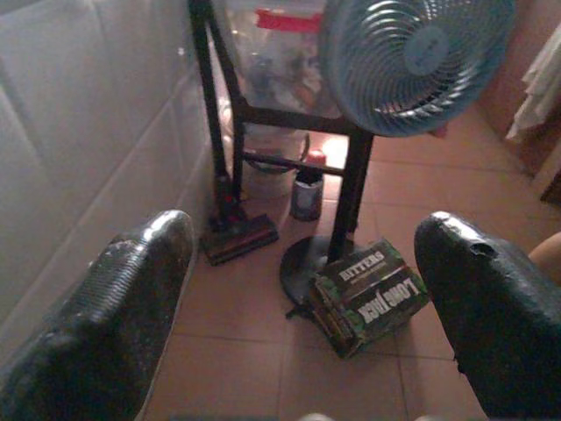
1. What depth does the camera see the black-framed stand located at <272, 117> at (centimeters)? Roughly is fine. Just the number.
85
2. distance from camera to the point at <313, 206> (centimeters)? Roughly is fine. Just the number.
104
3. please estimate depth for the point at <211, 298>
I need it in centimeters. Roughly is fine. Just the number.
89
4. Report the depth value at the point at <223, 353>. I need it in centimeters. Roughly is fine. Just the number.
81
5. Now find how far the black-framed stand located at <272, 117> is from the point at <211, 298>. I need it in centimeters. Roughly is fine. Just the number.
47
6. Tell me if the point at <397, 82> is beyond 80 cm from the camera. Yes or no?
no
